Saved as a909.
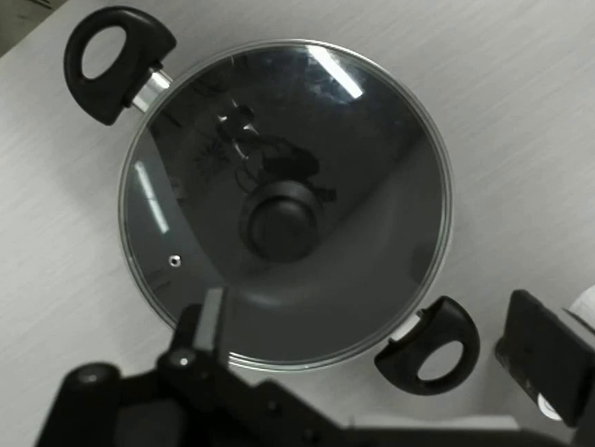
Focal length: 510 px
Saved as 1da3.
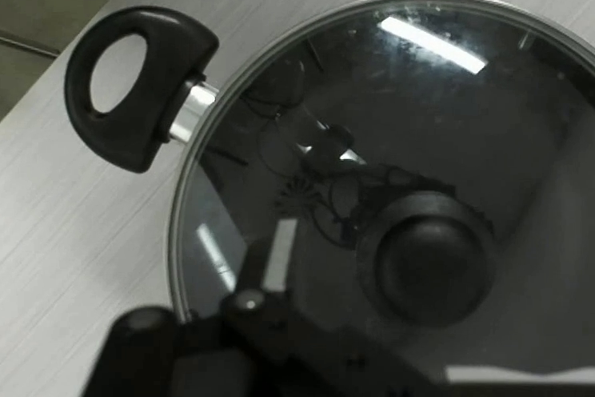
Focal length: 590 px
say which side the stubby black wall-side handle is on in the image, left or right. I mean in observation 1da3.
left
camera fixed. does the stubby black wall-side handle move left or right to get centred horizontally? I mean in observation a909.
left
